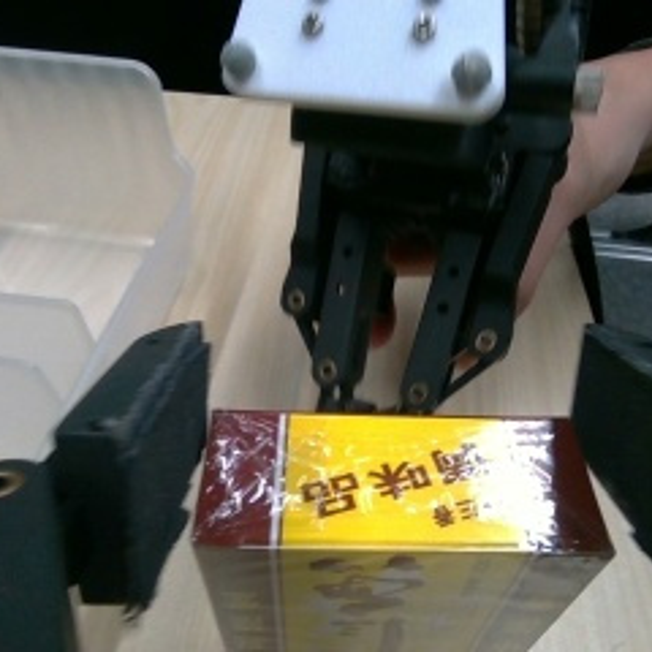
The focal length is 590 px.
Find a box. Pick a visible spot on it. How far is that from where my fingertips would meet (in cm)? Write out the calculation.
Where the fingertips would meet: at (390, 365), depth: about 11.4 cm
Box: at (400, 533), depth: about 7.4 cm
Ahead = object depth - fingertip depth = 7.4 - 11.4 = -4.0 cm
Right of the fingertips: about -0.2 cm
Down from the fingertips: about 1.8 cm
Distance = sqrt(ahead^2 + right^2 + down^2) = sqrt((-4.0)^2 + (-0.2)^2 + 1.8^2) = 4.4 cm
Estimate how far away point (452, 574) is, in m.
0.077
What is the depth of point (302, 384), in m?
0.252
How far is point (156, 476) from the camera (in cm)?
7.1
